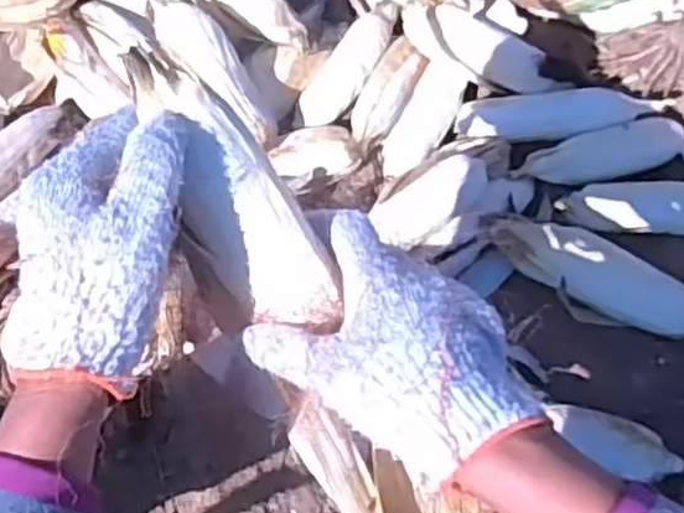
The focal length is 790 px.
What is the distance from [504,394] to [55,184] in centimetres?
20.9

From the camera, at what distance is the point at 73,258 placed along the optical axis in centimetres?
30.4

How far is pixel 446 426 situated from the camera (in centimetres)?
35.3

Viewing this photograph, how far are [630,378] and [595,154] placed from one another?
0.238 metres

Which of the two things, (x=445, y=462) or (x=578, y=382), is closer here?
(x=445, y=462)

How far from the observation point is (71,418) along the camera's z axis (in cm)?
30.0

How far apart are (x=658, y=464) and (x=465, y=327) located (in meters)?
0.517

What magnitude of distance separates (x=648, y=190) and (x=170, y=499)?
574mm

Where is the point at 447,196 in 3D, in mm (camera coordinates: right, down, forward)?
(101, -62, 840)

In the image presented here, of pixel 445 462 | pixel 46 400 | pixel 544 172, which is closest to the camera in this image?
pixel 46 400

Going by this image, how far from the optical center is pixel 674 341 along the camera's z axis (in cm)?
89.5

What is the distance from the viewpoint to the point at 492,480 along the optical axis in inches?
13.84

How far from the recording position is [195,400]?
0.786m

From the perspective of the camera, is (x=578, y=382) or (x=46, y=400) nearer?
(x=46, y=400)

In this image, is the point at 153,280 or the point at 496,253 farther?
the point at 496,253

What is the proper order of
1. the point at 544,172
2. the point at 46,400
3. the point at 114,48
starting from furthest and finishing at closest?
the point at 544,172
the point at 114,48
the point at 46,400

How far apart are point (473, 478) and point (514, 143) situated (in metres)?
0.639

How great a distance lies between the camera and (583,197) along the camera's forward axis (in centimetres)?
90.8

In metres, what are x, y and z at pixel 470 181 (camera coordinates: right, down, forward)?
(0.124, -0.079, 0.856)

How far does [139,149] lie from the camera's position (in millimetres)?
316

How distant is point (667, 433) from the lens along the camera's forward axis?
854mm

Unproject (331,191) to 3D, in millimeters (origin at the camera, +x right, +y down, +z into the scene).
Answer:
(-16, -75, 918)

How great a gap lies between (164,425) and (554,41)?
65.9cm
